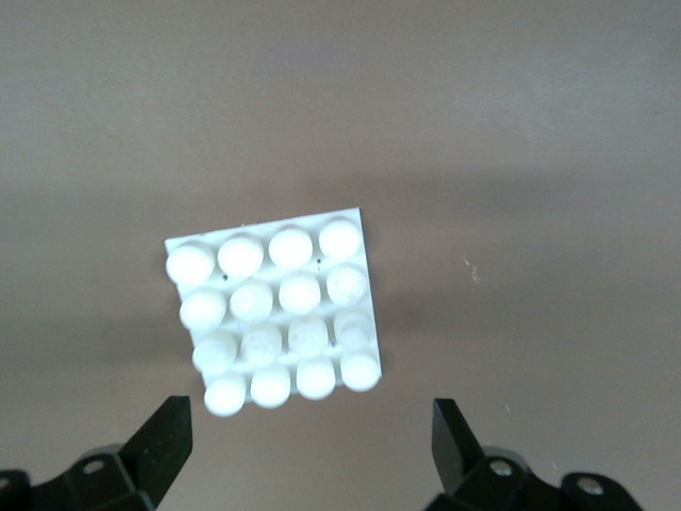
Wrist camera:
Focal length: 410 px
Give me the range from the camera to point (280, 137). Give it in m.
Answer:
roughly 0.26 metres
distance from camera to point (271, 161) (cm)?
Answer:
roughly 26 centimetres
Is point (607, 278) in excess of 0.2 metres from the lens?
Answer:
yes
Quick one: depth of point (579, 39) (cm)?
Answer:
roughly 26 centimetres
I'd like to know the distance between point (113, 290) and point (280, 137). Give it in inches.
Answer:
roughly 6 inches
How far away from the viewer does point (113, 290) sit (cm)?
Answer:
roughly 27 centimetres
